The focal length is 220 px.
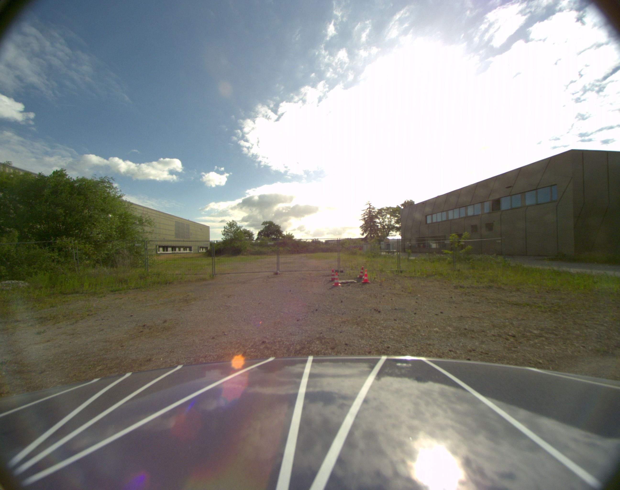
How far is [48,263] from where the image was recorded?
10.3 metres

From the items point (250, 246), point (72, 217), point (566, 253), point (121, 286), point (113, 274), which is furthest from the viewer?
point (250, 246)

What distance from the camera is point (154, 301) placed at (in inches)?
282

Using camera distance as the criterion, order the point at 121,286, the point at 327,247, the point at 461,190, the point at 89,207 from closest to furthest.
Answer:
the point at 121,286
the point at 89,207
the point at 461,190
the point at 327,247

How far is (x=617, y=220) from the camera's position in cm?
2064

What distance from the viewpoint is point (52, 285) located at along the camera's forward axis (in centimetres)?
941

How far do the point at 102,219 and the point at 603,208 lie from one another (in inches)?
1601

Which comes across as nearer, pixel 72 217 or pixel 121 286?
pixel 121 286

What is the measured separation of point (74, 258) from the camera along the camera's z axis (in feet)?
41.4

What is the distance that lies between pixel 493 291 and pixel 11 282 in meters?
19.1

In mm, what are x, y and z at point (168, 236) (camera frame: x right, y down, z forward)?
(-33441, -2685, 50860)

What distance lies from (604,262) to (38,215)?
36.1 m

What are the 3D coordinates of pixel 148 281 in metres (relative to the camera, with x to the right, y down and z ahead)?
(-7.72, 1.60, 10.35)

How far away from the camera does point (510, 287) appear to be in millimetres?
8039

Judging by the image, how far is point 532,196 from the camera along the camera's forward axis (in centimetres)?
2437

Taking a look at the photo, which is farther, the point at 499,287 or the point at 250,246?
the point at 250,246

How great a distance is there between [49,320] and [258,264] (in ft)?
49.0

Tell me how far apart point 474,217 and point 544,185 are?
873 centimetres

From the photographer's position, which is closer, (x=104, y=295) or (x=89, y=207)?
(x=104, y=295)

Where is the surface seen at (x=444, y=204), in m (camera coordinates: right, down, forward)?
(22.23, -7.24, 36.40)

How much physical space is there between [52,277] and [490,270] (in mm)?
22078

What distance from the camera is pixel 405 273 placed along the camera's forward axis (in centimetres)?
1249

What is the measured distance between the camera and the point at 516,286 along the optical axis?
7891 millimetres
